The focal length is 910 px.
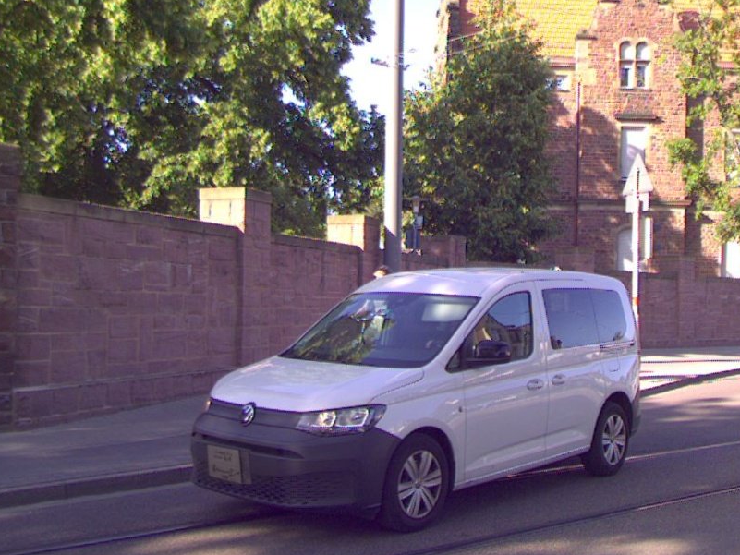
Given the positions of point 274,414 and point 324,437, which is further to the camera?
point 274,414

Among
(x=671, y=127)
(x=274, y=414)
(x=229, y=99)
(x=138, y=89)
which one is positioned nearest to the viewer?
(x=274, y=414)

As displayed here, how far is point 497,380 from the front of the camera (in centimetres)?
688

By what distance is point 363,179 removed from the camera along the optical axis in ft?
113

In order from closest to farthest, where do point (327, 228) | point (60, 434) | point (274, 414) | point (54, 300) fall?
point (274, 414) → point (60, 434) → point (54, 300) → point (327, 228)

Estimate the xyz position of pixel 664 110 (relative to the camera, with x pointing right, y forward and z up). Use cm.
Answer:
(1413, 4325, 769)

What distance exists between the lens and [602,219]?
43109 mm

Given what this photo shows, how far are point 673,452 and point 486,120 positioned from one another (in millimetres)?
17605

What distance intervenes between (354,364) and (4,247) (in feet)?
14.2

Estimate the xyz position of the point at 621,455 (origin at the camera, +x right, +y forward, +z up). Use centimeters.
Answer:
(242, 863, -165)

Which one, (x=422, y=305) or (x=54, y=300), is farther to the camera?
(x=54, y=300)

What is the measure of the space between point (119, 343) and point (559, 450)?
5.58 m

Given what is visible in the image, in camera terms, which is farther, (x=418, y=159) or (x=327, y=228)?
(x=418, y=159)

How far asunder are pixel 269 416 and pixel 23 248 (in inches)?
160

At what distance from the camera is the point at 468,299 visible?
7.67 metres

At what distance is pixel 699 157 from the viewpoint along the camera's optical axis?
39.1 meters

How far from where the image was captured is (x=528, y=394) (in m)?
7.14

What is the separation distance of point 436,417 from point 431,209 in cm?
2062

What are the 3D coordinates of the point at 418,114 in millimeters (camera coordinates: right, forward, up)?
(1466, 27016, 4658)

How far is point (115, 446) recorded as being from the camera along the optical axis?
8.16 m

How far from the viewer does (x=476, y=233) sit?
2515cm

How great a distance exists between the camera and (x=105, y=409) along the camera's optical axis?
1020 centimetres

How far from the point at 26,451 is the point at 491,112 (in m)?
20.3
